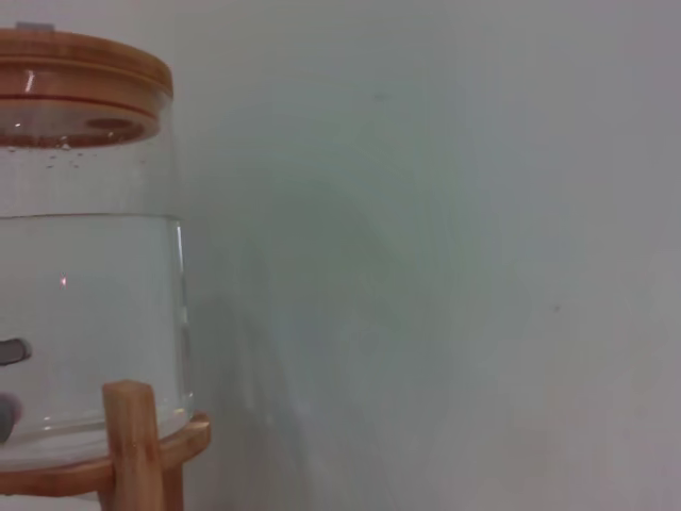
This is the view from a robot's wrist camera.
- What's the distance from my viewpoint to the point at (450,244)?
- about 16.7 inches
- What's the distance from my viewpoint to the point at (628,35)?
- about 14.8 inches
- What's the distance from my viewpoint to the point at (512,415)?
- about 16.2 inches
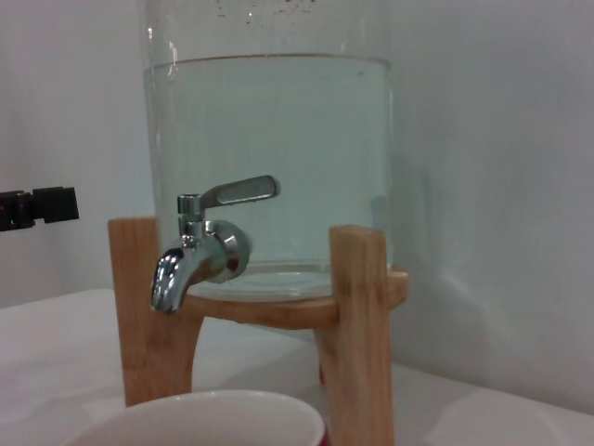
- What's the distance from my viewpoint to the point at (45,313)?
- about 27.0 inches
- What's the distance from my viewpoint to the point at (176,340)?
- about 14.8 inches
- What's the distance from my viewpoint to the point at (433,282)?
- about 17.9 inches
